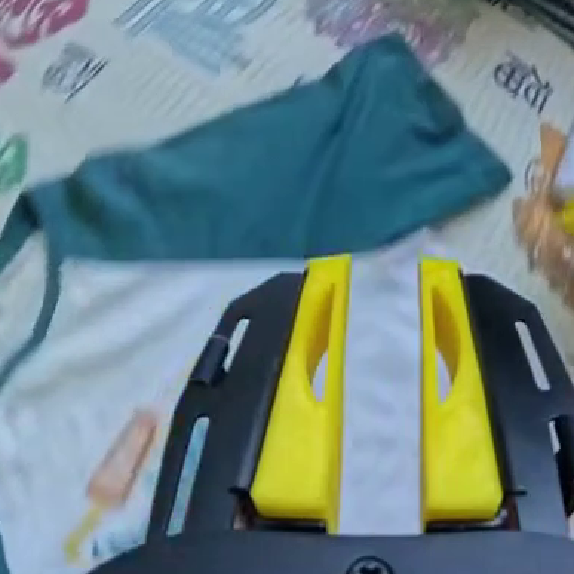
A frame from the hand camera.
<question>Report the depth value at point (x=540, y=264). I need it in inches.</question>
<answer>Estimated at 15.5 inches.</answer>
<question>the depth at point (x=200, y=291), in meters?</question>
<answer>Point (x=200, y=291) sits about 0.402 meters away.</answer>
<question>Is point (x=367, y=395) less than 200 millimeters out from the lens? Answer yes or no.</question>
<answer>No.</answer>
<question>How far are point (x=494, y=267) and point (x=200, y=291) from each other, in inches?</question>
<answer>approx 11.7 inches</answer>
